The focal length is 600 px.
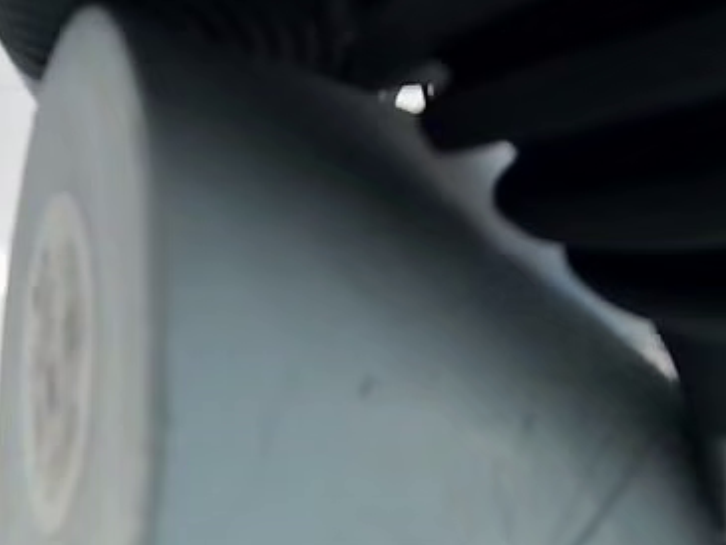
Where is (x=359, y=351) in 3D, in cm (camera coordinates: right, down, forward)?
(0.0, 0.8, 6.1)

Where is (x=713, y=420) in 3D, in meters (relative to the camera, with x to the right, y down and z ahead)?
(0.041, 0.018, 0.072)

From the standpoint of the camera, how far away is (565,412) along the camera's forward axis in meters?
0.070

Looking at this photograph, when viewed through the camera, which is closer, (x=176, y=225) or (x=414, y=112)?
(x=176, y=225)

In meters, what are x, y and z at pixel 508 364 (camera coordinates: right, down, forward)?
(0.016, 0.011, 0.068)

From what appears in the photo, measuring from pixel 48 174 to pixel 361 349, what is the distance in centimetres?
4.7

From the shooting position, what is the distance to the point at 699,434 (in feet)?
0.247

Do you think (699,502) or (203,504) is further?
(699,502)

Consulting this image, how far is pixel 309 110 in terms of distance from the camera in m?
0.070

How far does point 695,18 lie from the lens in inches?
1.95

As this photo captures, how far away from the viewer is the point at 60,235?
7.1 cm

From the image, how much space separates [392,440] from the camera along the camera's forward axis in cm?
6.1

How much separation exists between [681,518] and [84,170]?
8.3cm

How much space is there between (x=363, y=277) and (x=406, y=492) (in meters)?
0.023

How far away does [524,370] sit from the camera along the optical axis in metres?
0.069

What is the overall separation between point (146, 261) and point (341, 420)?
0.024 m

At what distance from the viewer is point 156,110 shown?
0.060 metres

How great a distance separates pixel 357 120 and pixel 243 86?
0.013 meters

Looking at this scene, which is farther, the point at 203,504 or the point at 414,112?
the point at 414,112

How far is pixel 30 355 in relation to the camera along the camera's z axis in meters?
0.074
